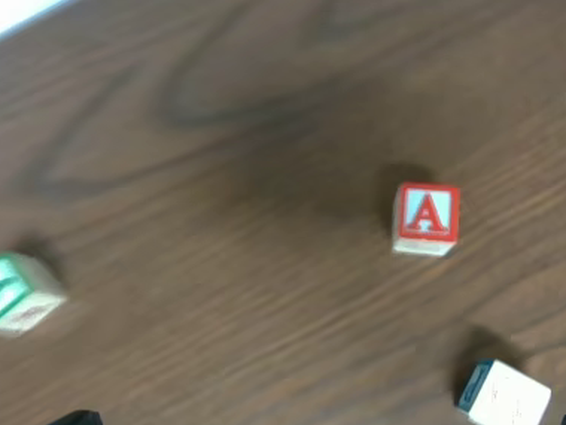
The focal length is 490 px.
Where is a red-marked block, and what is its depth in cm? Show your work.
Position in the image: (428, 203)
Edge pixels: (425, 184), (425, 254)
Span in pixels = 254 − 184 = 70 px
Physical span ≈ 3.7 cm
Distance = focal length × physical span ÷ span in pixels = 490 × 3.7 ÷ 70 = 25.9 cm
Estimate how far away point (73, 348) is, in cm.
27.1
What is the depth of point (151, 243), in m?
0.280
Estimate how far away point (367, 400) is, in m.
0.260
